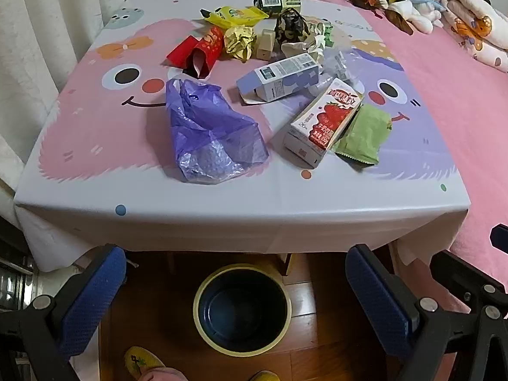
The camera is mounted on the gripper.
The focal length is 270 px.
**Question:** Approaching the yellow wrapper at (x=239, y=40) to sweep it over to the green pouch: come at it from the left or right, in camera terms?
**Answer:** Left

**Question:** Which way should a virtual pan shift the view, left or right, so that the green pouch drifts toward the edge?
**Answer:** Left

**Question:** With image rows numbered from the top starting at zero, is the row number of the yellow wrapper smaller than that of the green pouch?
**Answer:** Yes

